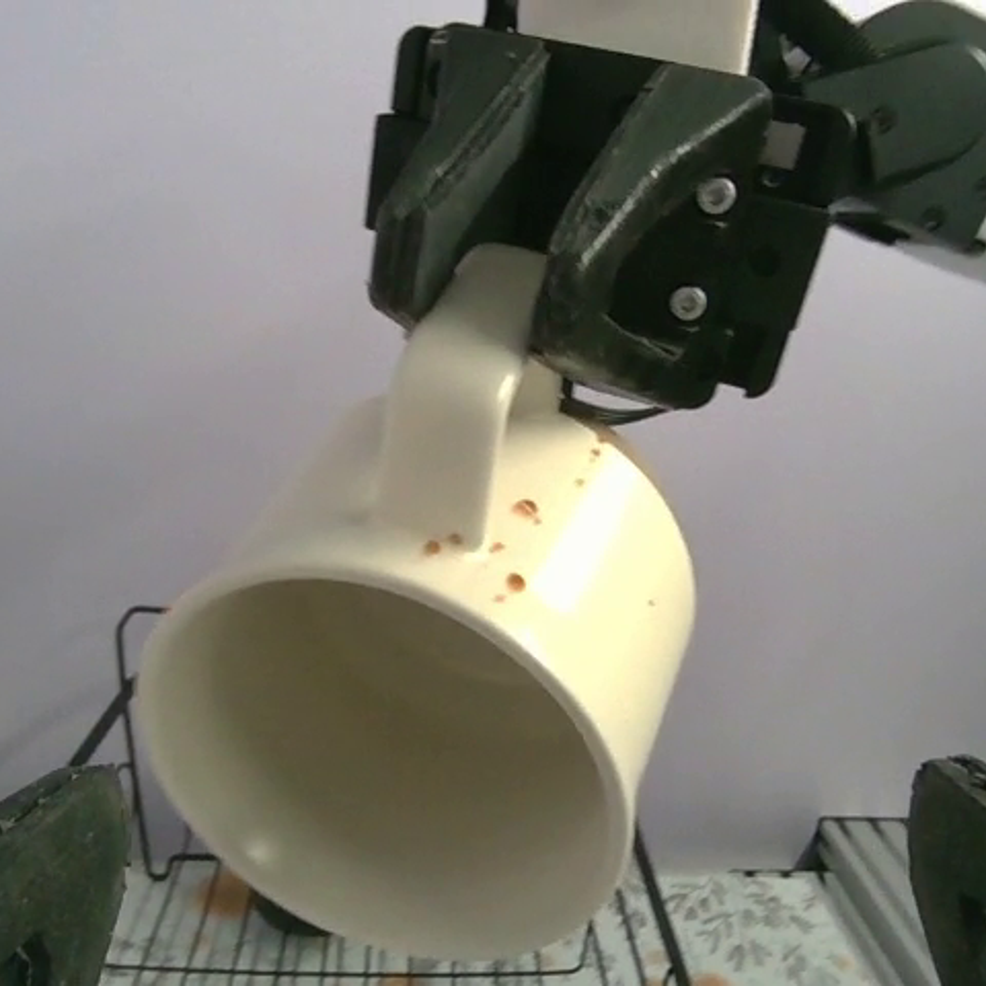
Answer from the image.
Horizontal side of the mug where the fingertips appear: right
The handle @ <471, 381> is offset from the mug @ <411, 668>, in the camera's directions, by 0.016 meters to the right, 0.056 meters up and 0.080 meters back.
